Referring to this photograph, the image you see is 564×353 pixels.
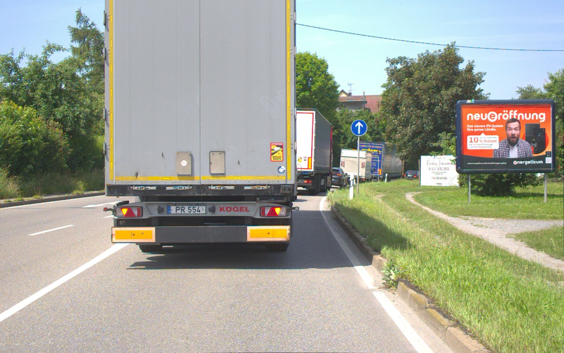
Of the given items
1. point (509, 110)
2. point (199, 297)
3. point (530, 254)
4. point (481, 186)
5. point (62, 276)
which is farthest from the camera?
point (481, 186)

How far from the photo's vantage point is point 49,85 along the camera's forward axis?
140 ft

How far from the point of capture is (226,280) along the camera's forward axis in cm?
1275

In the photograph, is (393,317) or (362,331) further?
(393,317)

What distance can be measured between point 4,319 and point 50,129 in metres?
28.8

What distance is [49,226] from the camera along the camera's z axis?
21520 millimetres

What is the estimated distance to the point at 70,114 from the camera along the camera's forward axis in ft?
140

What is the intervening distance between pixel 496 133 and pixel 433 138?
22.7m

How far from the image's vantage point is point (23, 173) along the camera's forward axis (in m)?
36.8

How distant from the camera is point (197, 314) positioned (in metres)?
9.71

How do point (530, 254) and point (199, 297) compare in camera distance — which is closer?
point (199, 297)

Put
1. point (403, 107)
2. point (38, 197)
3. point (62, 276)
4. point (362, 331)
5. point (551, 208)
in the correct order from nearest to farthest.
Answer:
point (362, 331) → point (62, 276) → point (38, 197) → point (551, 208) → point (403, 107)

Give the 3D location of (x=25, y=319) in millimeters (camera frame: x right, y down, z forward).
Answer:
(-2389, 1361, 9423)

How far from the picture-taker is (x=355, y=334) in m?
8.65

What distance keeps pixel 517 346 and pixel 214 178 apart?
669 centimetres

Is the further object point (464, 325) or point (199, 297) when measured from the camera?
point (199, 297)

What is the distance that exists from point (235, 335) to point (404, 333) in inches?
57.6

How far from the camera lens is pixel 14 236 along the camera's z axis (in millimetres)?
18786

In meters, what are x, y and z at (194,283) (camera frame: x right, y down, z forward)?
(-1.04, 1.33, 12.19)

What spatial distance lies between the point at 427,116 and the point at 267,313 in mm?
53439

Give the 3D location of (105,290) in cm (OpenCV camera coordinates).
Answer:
(-203, 136, 1168)

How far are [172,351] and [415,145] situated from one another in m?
56.9

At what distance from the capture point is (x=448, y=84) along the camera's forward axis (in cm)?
6195
